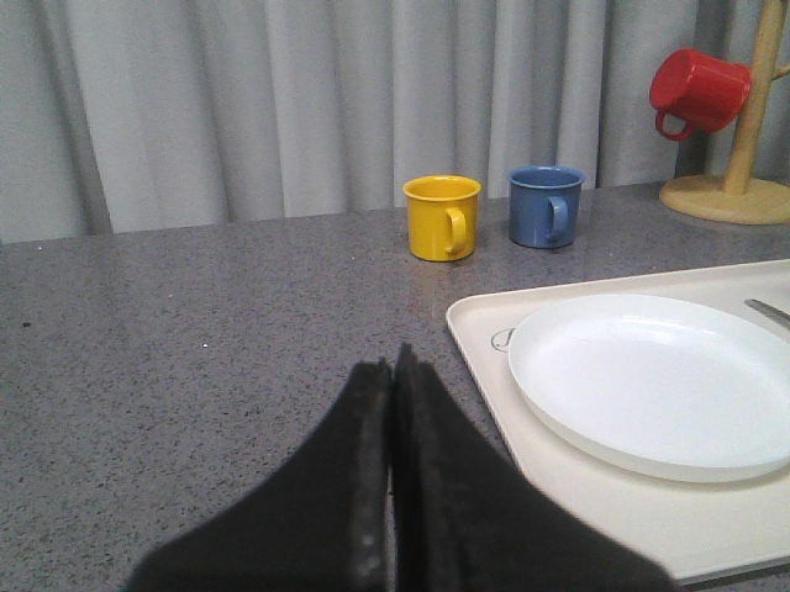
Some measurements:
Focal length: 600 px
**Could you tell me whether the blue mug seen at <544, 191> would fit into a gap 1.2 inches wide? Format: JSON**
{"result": false}

